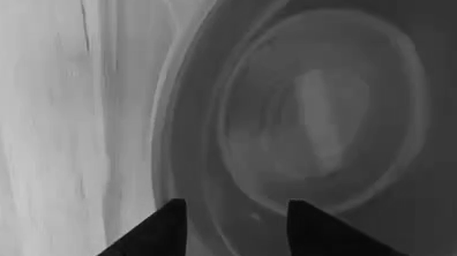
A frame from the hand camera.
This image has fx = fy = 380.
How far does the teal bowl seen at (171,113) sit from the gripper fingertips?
Around 35 mm.

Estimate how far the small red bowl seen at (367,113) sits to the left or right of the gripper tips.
Right by 67 mm.

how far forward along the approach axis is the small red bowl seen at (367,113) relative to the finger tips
Around 69 mm.

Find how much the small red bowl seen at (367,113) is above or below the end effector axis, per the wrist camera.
Up by 14 mm.

